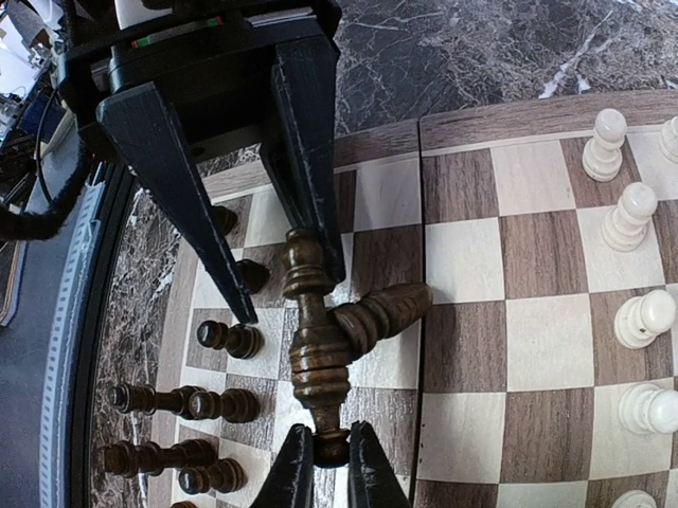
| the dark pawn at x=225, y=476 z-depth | 12.7 centimetres |
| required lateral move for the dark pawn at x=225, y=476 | Left |
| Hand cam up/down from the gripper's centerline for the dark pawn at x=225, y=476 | Down |
